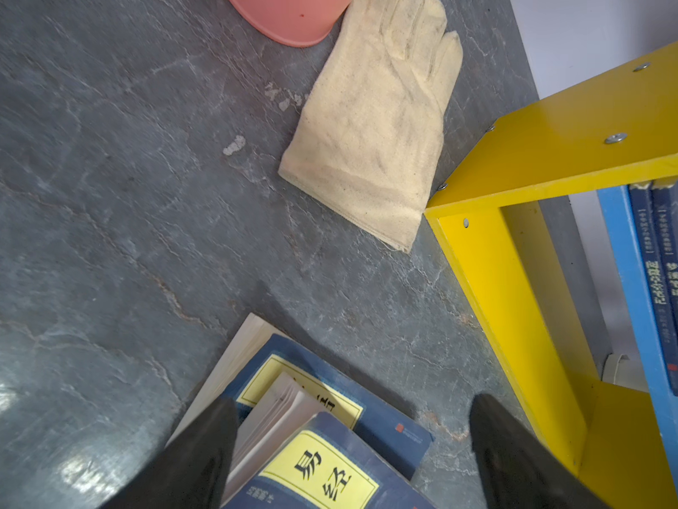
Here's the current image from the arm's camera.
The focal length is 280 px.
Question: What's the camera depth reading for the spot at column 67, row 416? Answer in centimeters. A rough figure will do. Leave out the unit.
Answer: 14

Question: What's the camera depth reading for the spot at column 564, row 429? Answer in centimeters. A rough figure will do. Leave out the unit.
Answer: 42

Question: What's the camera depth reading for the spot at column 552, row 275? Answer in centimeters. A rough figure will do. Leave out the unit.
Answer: 42

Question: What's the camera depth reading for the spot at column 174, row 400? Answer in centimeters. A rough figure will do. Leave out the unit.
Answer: 16

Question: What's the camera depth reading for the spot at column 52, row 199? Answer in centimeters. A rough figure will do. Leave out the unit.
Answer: 14

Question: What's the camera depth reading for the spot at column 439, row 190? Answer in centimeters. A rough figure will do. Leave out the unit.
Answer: 29

